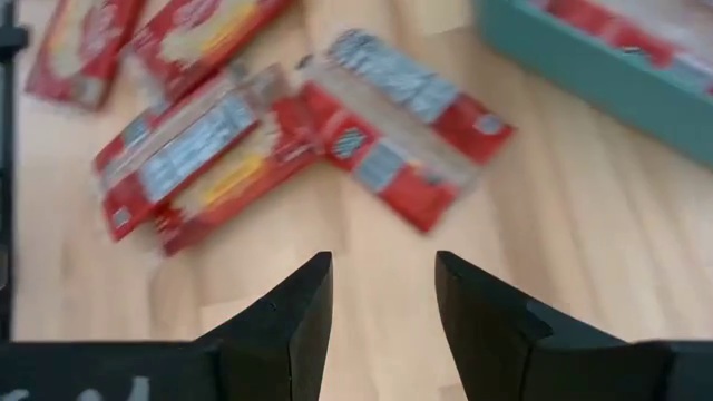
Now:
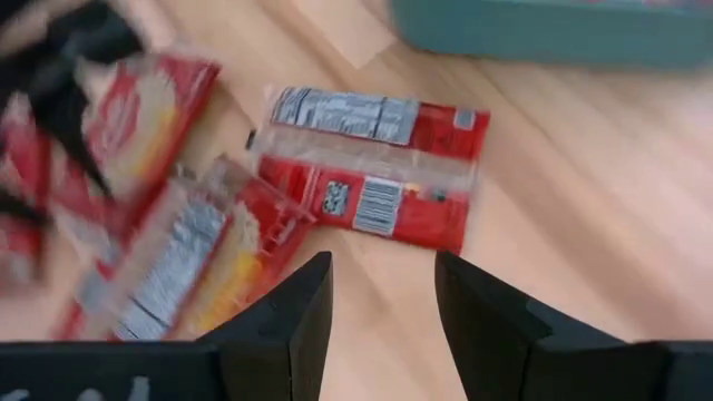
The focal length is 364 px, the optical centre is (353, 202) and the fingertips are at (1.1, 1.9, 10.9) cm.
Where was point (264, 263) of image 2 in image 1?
[270, 169]
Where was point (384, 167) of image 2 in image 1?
[401, 136]
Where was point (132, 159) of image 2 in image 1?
[203, 37]
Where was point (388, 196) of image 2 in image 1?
[390, 161]
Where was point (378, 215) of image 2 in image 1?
[375, 172]
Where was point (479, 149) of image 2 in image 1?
[489, 157]
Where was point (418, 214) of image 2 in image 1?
[407, 187]
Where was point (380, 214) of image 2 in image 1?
[377, 172]
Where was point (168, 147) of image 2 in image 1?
[235, 39]
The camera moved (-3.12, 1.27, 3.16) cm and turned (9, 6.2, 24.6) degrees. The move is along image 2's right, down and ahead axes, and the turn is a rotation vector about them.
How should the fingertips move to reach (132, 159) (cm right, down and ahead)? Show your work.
Same point in image 1: (203, 37)
Lens distortion: small
Without the rotation = (203, 37) rotated by (-9, -6.2, -24.6) degrees = (118, 178)
Parallax in y = 178 − 159 = 19 px
Pixels from centre = 178 − 202 = -24 px
Depth = (focal length × move down − pixels from centre × move ahead) / parallax = (364 × 1.27 − (-24) × 3.16) / 19 = (462.28 − (-75.84)) / 19 = 538.12 / 19 = 28.3 cm
Right of the camera ≈ -17.4 cm
Down from the camera ≈ -3.4 cm
Offset = (right, down, depth) − fingertips = (-17.4, -3.4, 28.3) − (1.1, 1.9, 10.9) = (-18.5, -5.3, 17.4) cm
Between the fingers? no
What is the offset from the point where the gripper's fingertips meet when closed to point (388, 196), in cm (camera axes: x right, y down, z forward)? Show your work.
Same point in image 1: (390, 161)
Lens distortion: small
Without the rotation = (390, 161) rotated by (-9, -6.2, -24.6) degrees = (343, 213)
Parallax in x = 343 − 388 = -45 px
Pixels from centre = 343 − 353 = -10 px
Depth = (focal length × move right − pixels from centre × move ahead) / parallax = (364 × (-3.12) − (-10) × 3.16) / (-45) = (-1135.68 − (-31.6)) / (-45) = -1104.08 / (-45) = 24.5 cm
Right of the camera = (x − centre x) × depth / focal length = (388 − 353) × 24.5 / 364 = 2.4 cm
Down from the camera = (y − centre y) × depth / focal length = (196 − 202) × 24.5 / 364 = -0.4 cm
Offset = (right, down, depth) − fingertips = (2.4, -0.4, 24.5) − (1.1, 1.9, 10.9) = (1.3, -2.3, 13.6) cm
Between the fingers? no
